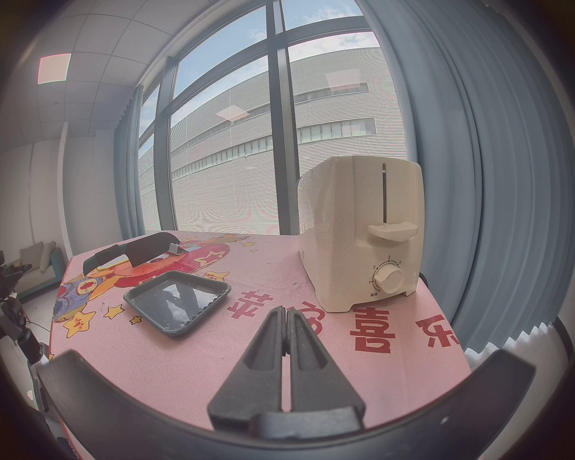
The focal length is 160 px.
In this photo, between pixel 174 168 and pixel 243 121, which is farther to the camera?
pixel 174 168

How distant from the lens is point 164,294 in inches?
7.51

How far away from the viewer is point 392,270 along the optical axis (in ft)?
0.43

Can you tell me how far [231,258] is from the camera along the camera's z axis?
33.9 cm

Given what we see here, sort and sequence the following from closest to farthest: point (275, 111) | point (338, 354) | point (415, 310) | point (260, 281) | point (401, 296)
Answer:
point (338, 354)
point (415, 310)
point (401, 296)
point (260, 281)
point (275, 111)

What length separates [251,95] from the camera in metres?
0.81

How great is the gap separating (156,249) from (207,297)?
0.30m

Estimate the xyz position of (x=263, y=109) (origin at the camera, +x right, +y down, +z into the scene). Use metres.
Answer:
(-0.143, -0.747, 0.809)

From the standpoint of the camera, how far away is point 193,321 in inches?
5.14

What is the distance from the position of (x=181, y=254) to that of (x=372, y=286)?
44.9 cm

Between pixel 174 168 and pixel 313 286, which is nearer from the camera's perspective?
pixel 313 286

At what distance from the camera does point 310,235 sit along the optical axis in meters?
0.19

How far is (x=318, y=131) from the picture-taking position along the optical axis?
74.0 cm

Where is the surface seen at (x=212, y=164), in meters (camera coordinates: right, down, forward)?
(-0.574, -0.500, 1.078)

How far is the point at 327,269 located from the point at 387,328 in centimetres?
8.7

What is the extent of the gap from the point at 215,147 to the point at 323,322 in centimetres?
128.1

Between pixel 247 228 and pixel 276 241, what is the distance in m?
0.65

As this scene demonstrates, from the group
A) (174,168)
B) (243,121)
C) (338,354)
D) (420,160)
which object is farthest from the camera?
(174,168)

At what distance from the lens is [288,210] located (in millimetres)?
796

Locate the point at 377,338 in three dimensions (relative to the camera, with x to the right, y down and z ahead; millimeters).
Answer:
(83, 100, 112)

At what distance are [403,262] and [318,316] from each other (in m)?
0.11

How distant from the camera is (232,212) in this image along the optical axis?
3.593 ft

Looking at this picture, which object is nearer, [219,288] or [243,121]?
[219,288]
